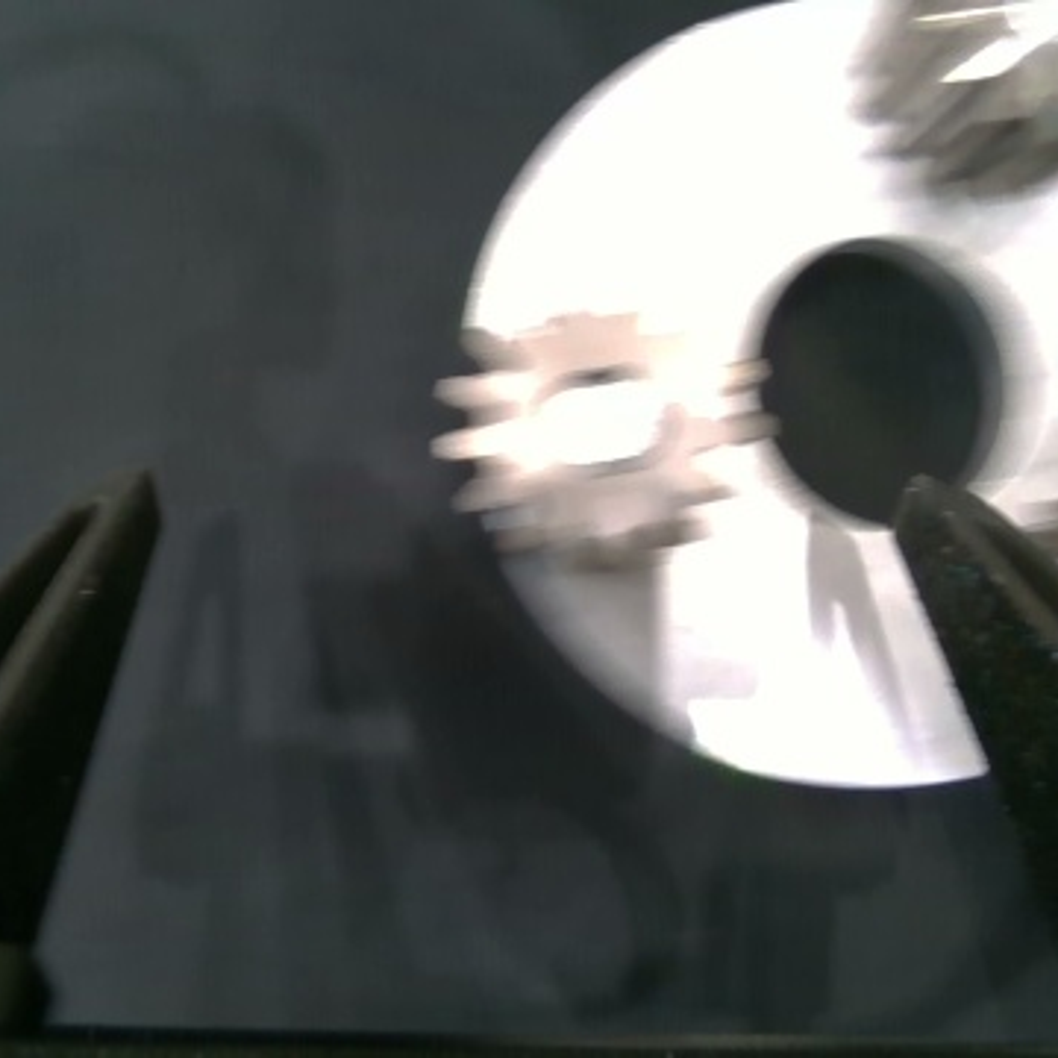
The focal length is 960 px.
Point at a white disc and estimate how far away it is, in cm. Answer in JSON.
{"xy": [706, 174], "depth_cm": 16.6}
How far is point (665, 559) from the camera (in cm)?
16.2
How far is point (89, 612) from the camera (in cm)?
9.8
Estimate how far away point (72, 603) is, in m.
0.095
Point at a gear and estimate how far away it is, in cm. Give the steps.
Pixel: (603, 407)
Edges: (590, 558), (612, 315)
Size in pixels = √((612 − 590)² + (558 − 315)²) = 244 px
Physical size ≈ 3.8 cm
Distance from the camera = focal length × physical size / size in pixels = 960 × 3.8 / 244 = 15.0 cm
